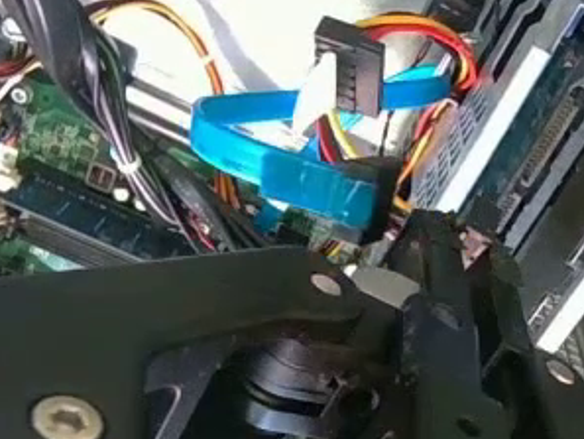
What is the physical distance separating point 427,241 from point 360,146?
0.628 ft

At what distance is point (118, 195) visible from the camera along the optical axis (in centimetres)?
33.3

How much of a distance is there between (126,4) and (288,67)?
6.4 centimetres

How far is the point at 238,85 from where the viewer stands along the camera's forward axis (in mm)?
333

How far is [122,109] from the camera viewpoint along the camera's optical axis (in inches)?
10.10

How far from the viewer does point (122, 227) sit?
334 millimetres

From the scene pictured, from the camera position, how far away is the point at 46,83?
0.333 m

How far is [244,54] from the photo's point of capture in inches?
12.88

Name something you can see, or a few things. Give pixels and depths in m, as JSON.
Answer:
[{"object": "disk", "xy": [561, 142], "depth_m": 0.167}]

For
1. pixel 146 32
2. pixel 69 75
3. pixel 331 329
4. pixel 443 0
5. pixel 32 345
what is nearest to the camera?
pixel 32 345

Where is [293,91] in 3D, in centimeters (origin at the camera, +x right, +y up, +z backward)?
(0.1, 3.3, -21.0)

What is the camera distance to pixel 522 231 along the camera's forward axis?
0.177m

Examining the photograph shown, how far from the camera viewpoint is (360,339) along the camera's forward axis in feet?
0.365

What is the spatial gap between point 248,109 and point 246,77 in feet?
0.434

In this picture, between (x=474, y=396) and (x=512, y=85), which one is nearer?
(x=474, y=396)

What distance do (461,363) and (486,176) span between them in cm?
8.2

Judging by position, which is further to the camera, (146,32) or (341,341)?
(146,32)

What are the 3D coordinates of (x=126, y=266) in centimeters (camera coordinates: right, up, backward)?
(-1.9, -0.6, -9.6)
